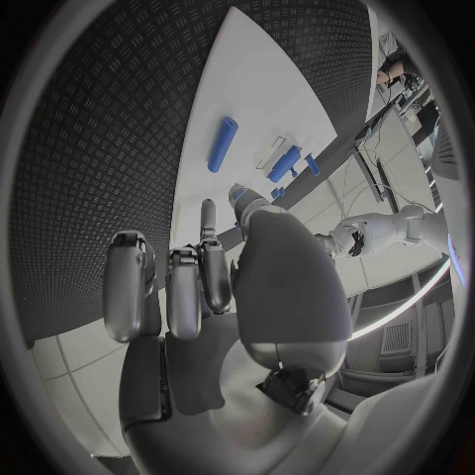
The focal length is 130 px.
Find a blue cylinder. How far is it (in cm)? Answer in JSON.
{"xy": [228, 129], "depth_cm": 10.1}
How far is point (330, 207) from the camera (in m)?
1.423
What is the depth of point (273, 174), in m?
0.210
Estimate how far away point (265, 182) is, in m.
0.288
